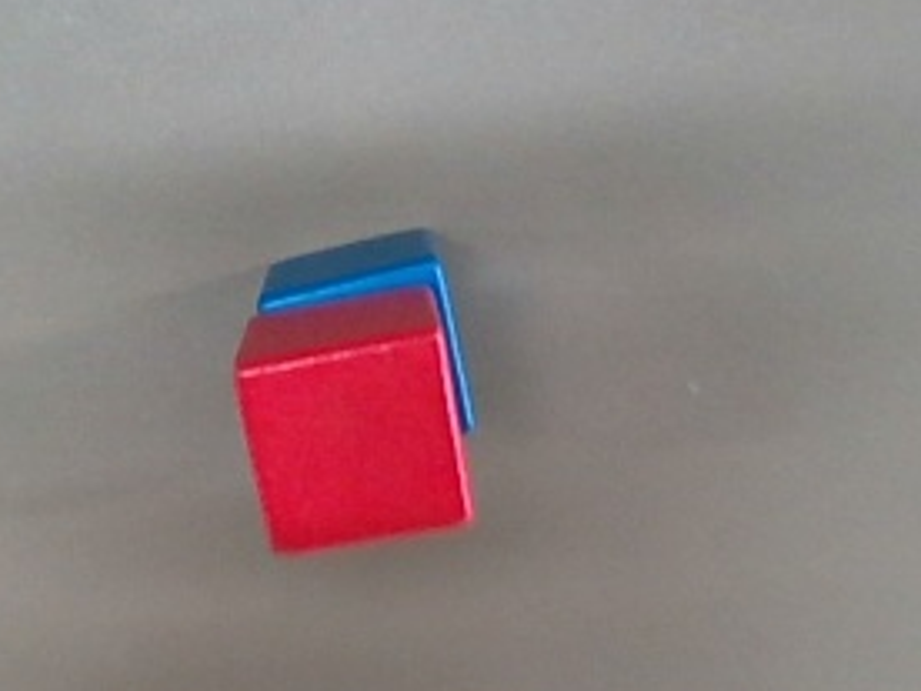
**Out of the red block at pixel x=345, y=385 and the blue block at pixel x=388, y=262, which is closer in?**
red block

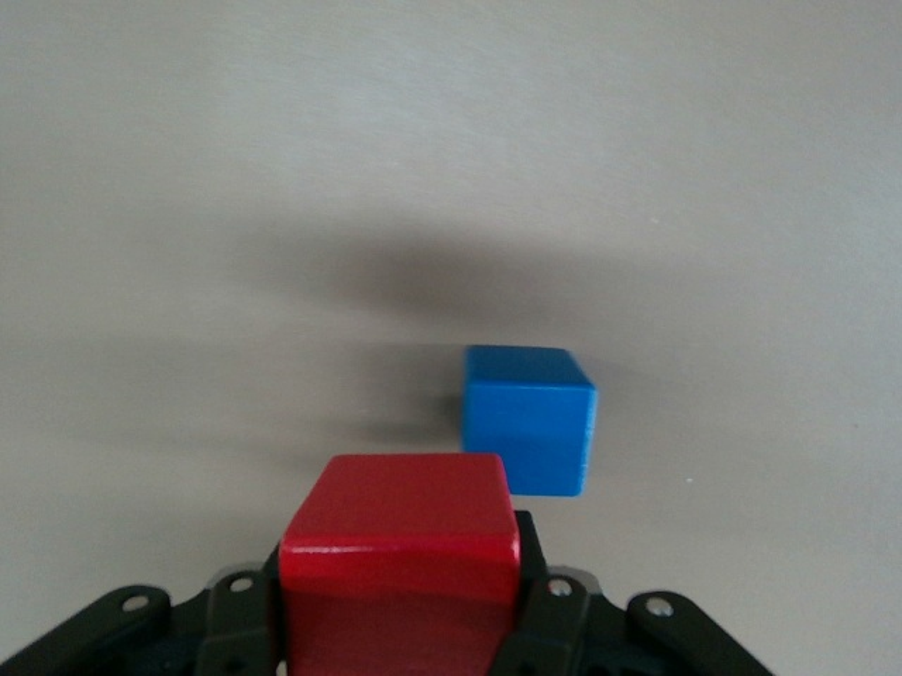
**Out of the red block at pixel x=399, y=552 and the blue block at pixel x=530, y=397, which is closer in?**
red block

